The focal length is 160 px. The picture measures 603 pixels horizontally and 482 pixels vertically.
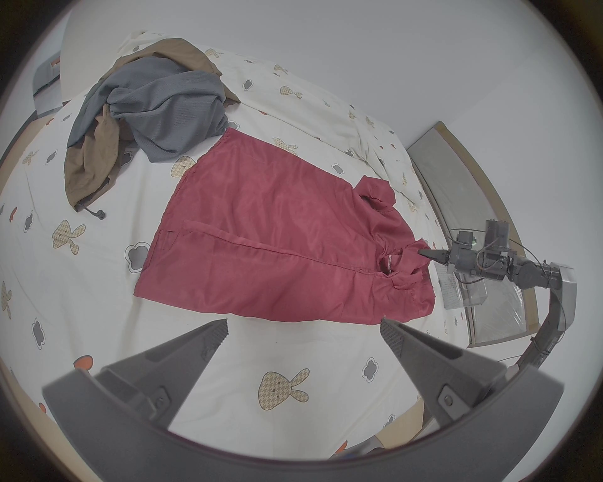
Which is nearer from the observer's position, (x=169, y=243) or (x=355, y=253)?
(x=169, y=243)

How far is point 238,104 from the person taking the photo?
39.3 centimetres

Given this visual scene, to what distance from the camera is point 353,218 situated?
1.269 feet

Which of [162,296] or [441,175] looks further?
[441,175]

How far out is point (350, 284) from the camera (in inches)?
10.89

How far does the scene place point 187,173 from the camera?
0.242m

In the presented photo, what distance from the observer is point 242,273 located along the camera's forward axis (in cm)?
20.6

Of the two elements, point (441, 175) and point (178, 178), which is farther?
point (441, 175)

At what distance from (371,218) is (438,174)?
990mm

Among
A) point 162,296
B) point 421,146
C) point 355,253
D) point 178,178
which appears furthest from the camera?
point 421,146

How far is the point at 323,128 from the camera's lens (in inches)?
19.61

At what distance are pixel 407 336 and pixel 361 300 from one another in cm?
23.0

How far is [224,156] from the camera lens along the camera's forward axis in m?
0.288

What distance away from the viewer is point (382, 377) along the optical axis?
0.837ft

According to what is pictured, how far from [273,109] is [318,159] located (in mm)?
245

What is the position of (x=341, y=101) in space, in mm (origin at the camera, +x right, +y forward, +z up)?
(210, 670, 727)

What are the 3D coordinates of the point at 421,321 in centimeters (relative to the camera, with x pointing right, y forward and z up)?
(34.1, 37.1, -22.5)

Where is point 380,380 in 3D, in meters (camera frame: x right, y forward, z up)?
(0.163, 0.251, -0.282)

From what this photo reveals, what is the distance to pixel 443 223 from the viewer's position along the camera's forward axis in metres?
0.813

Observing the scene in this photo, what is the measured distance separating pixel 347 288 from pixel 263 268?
0.146 meters

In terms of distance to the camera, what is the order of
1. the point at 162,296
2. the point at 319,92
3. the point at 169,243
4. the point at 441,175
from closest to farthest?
the point at 162,296 < the point at 169,243 < the point at 319,92 < the point at 441,175

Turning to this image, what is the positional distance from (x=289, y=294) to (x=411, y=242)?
412 millimetres

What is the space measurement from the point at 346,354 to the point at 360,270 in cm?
16.2
